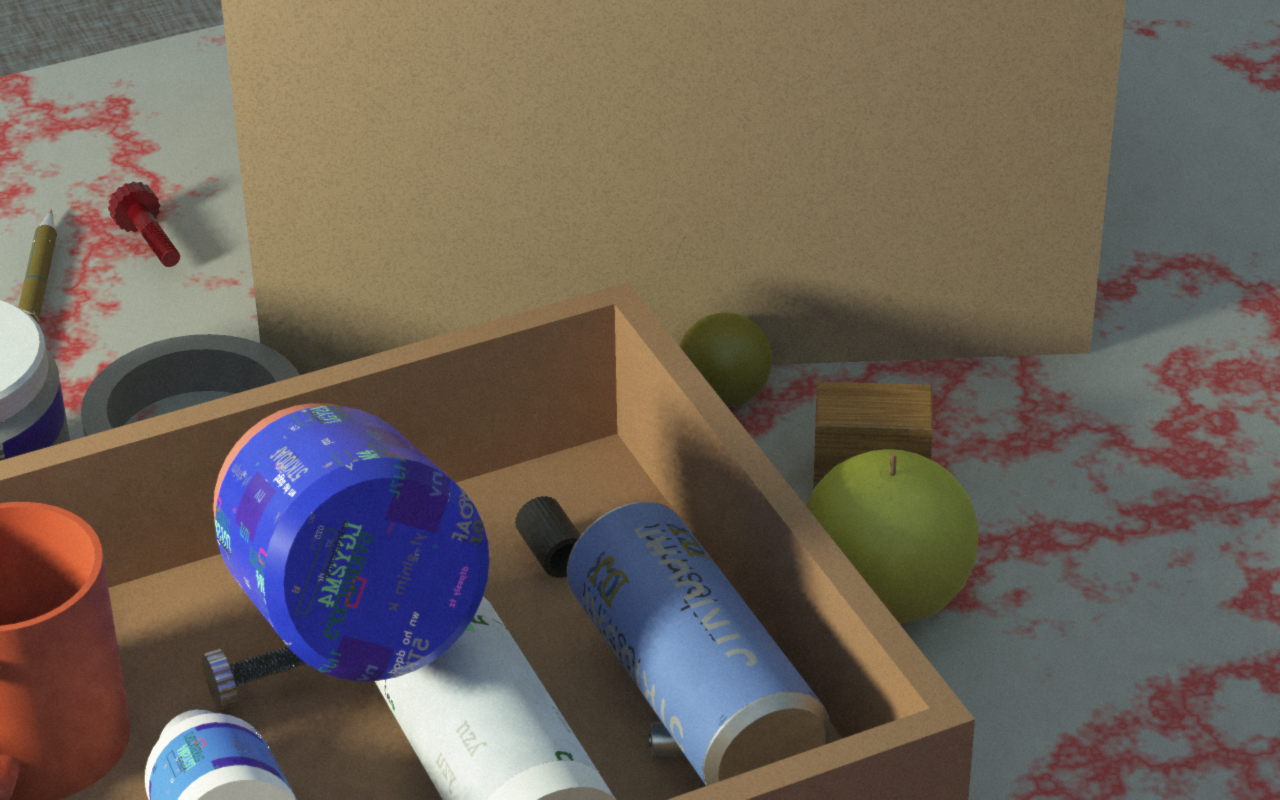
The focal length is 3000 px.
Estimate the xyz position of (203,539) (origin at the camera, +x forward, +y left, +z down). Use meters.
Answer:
(1.267, 0.185, 0.059)

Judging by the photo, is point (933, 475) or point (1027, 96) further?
point (1027, 96)

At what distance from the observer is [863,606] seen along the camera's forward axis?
113.8 centimetres

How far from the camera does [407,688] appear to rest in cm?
115.0

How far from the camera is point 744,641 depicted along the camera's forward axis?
1.131 meters

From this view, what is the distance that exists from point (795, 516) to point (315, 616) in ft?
0.666

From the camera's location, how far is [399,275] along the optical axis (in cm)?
133.9

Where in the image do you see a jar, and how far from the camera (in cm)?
(350, 541), 108.9 cm

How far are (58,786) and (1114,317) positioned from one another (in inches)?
21.41

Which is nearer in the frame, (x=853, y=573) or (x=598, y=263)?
(x=853, y=573)

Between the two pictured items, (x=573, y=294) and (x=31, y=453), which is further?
(x=573, y=294)

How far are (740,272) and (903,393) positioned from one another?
0.102m

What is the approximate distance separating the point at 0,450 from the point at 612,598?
0.854 ft

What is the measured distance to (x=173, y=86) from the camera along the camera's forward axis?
5.159 feet

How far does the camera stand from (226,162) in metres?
1.516

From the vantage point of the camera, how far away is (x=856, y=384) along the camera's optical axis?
1.298 metres

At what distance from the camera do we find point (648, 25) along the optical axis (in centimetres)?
126.4

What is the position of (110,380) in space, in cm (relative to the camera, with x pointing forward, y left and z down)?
(133.7, 23.6, -0.9)
